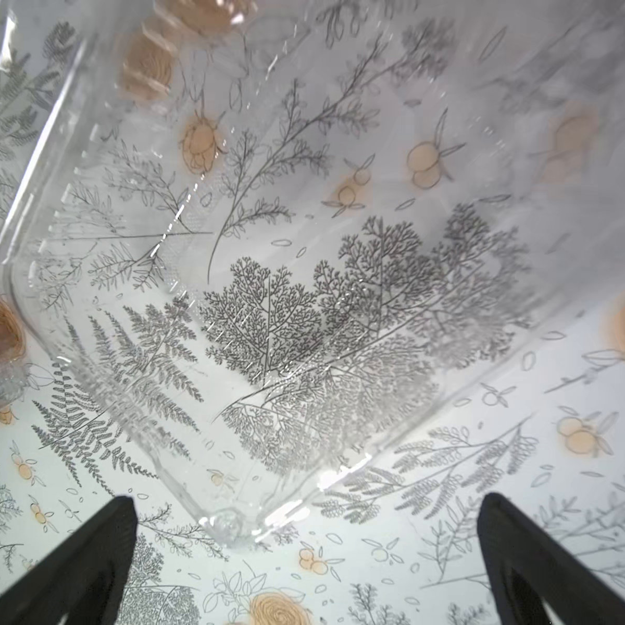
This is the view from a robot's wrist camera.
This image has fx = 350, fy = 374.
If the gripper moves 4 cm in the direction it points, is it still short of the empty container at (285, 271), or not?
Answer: yes
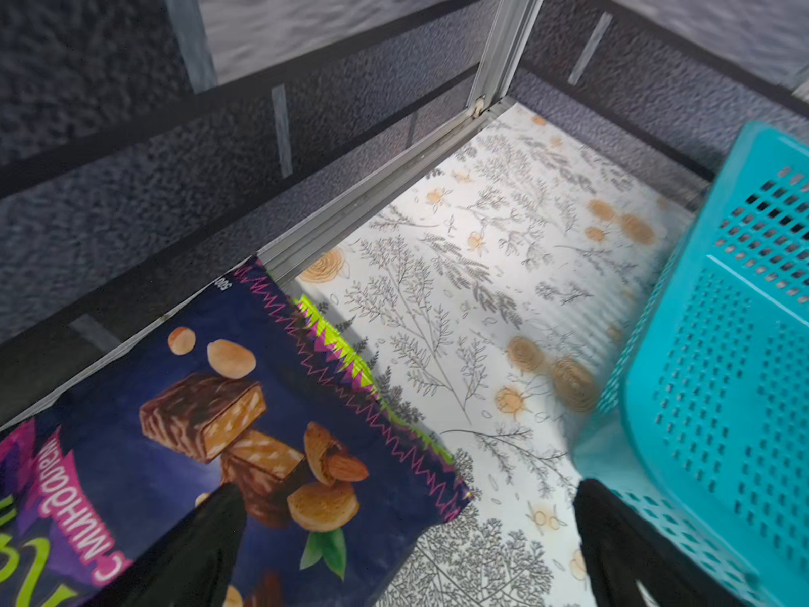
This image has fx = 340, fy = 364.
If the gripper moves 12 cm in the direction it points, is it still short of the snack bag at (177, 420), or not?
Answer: no
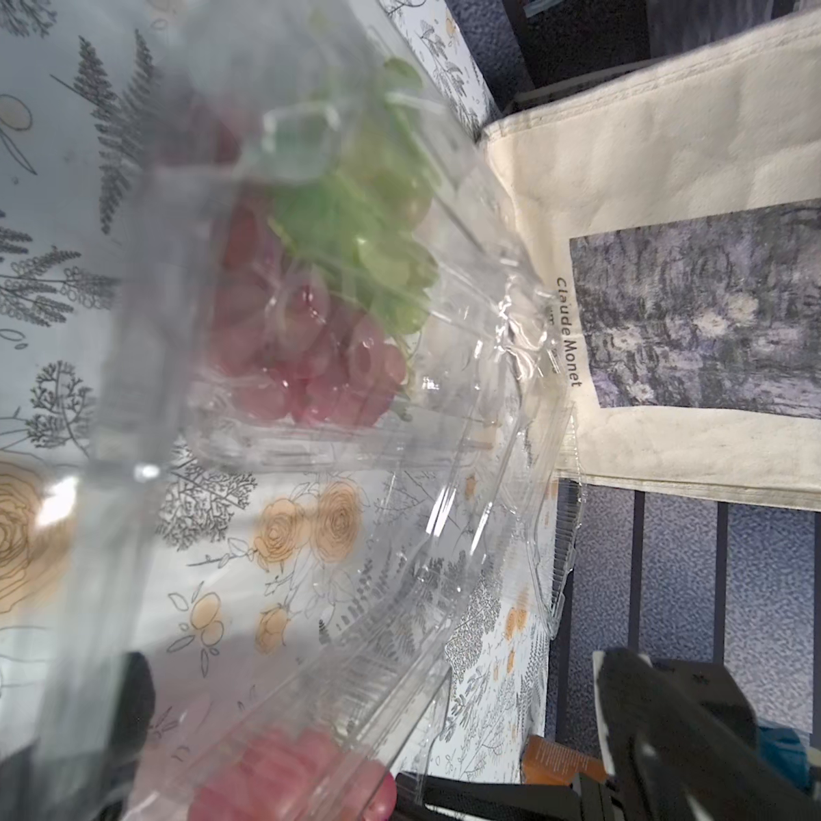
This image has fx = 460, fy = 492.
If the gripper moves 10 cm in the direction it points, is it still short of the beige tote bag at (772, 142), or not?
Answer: yes
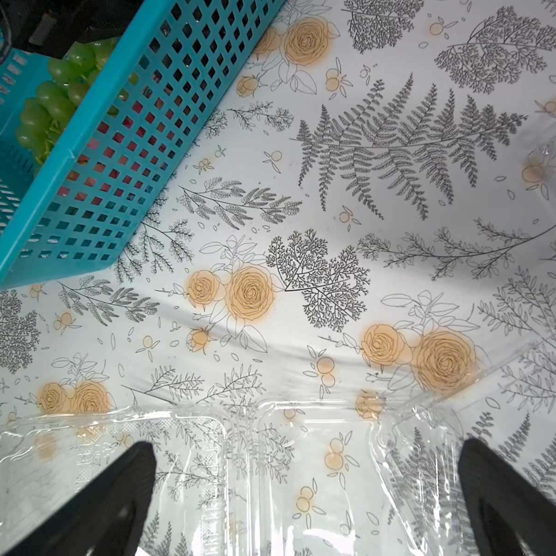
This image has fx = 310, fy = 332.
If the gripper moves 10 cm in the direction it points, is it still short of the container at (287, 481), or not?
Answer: no
